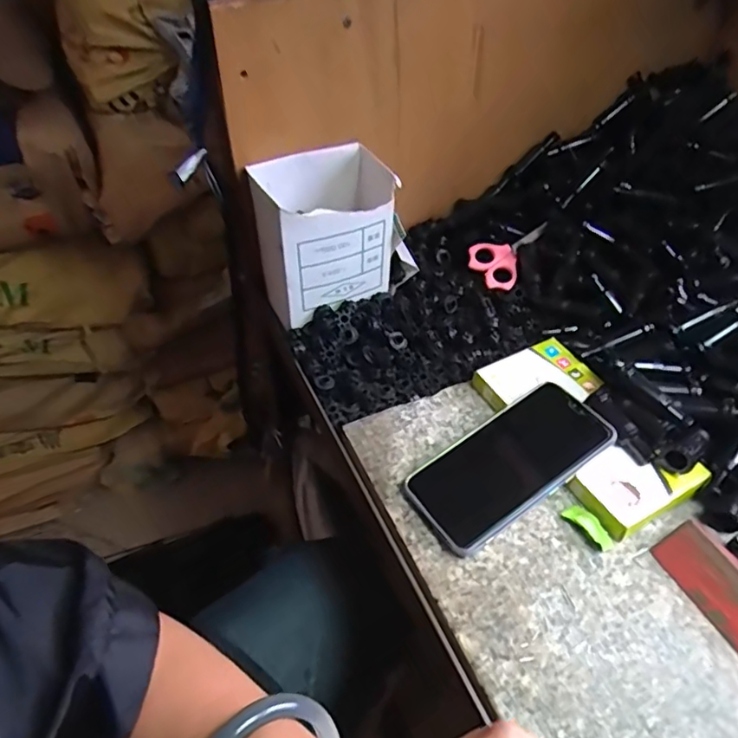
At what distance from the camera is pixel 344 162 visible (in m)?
0.562

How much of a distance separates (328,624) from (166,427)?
95.9cm

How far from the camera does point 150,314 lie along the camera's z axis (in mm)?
1051

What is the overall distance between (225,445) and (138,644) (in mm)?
1012

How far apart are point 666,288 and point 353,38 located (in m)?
0.372

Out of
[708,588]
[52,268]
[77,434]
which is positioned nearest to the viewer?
[708,588]

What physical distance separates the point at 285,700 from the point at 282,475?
68.5 cm

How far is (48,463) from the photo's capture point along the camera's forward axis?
126.5cm

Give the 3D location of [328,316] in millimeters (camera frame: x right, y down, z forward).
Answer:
(-41, -53, 566)

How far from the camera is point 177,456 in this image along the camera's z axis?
1.348 meters

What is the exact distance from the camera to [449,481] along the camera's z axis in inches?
16.66

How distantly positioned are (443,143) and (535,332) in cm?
24.4

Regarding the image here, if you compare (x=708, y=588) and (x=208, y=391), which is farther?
(x=208, y=391)

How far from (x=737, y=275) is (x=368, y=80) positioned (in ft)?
1.273

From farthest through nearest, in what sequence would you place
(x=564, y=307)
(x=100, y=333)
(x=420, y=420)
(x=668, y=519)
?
(x=100, y=333), (x=564, y=307), (x=420, y=420), (x=668, y=519)

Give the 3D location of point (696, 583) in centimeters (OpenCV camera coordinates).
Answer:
(22.1, 14.5, 37.4)

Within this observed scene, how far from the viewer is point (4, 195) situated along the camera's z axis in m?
0.825

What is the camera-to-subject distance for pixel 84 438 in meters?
1.271

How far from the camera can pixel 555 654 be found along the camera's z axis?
35.1cm

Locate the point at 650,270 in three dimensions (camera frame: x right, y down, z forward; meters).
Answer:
(0.284, -0.099, 0.560)

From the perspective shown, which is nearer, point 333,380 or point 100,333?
point 333,380

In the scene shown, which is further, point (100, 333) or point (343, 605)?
point (100, 333)

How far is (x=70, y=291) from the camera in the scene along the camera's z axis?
38.89 inches
